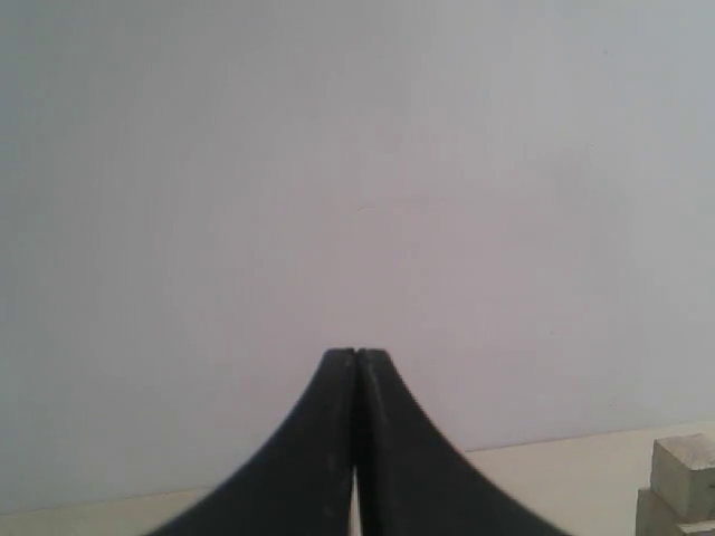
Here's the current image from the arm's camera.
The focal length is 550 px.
In the real scene, point column 528, row 123 and point column 275, row 151 are separated by 31.8 centimetres, point to point.
Of point column 712, row 366 and point column 218, row 139, the more remote from the camera is point column 712, row 366.
Point column 298, row 102 lies at roughly 64.8 centimetres from the camera.
The estimated depth of point column 419, row 150 from the camera is 68.0 centimetres.
Point column 528, row 123 has a depth from the camera of 69.4 centimetres.
Point column 129, row 96 is at a depth of 62.1 centimetres.
Point column 275, row 151 appears at a camera distance of 65.5 centimetres.
